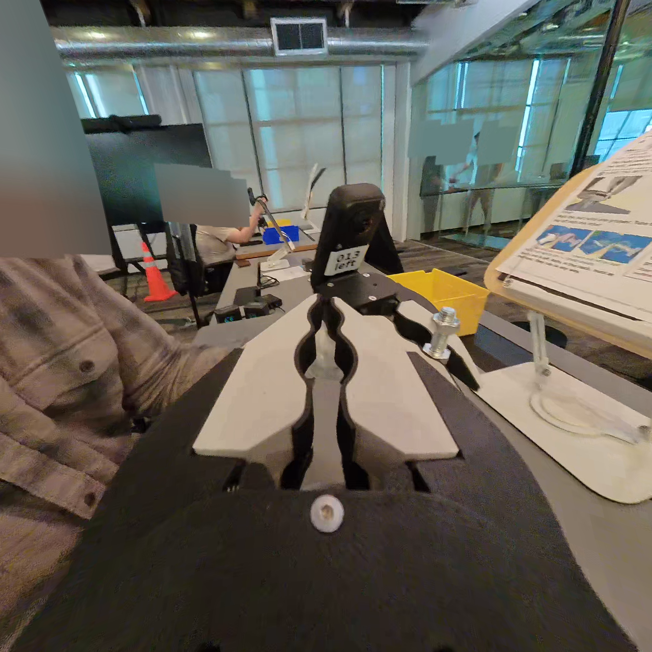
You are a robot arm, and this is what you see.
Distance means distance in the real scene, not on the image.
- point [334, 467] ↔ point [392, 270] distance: 1.29 m.
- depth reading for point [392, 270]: 1.49 m.
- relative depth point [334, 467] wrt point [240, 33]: -3.05 m.
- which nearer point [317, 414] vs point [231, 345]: Point [317, 414].
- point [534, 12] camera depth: 3.10 m.
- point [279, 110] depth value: 4.46 m.
